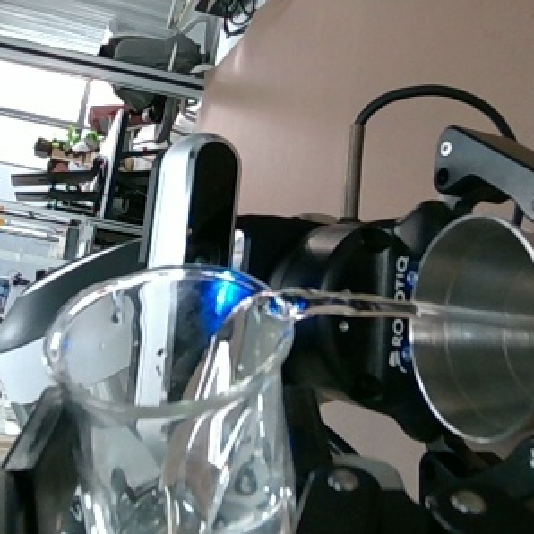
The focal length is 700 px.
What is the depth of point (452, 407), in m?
0.192
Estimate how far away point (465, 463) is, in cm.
23.9
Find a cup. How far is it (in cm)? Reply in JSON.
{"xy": [172, 386], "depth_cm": 16.9}
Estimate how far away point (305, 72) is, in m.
0.804
